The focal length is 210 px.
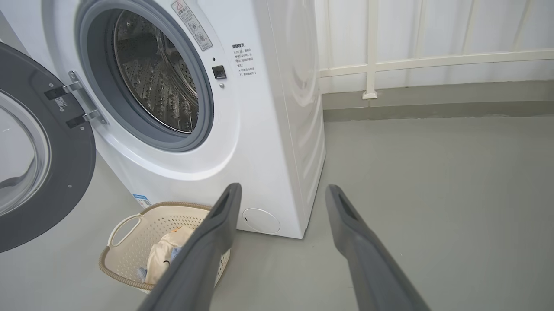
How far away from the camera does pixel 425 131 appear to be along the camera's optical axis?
2.772 ft

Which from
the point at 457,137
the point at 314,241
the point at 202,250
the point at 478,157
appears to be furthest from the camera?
the point at 457,137

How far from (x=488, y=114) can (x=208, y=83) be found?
1.061m

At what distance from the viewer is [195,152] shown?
1.626 ft

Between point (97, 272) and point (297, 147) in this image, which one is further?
point (97, 272)

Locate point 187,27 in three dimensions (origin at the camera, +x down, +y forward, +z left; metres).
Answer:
(-0.199, 0.326, 0.139)

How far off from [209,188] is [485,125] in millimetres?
1018

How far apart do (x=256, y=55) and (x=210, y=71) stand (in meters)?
0.101

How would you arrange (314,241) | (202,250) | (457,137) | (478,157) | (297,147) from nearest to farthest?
(202,250) < (297,147) < (314,241) < (478,157) < (457,137)

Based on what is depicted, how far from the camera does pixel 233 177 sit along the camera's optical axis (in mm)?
474

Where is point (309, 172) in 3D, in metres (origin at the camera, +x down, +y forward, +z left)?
(0.049, 0.574, -0.086)

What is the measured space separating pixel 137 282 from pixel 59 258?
53.4cm

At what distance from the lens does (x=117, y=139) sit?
558mm

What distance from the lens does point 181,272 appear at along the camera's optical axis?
57 millimetres

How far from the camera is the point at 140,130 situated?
52.0cm

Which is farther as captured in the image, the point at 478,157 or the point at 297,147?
the point at 478,157

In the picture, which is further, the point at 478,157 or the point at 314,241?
the point at 478,157

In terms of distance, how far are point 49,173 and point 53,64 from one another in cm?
24.3

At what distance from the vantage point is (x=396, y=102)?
0.967 meters

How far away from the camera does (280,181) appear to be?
0.433 meters

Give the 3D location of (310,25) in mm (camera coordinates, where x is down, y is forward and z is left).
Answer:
(-313, 511, -82)

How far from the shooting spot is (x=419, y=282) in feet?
1.364

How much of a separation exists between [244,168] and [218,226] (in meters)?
0.373
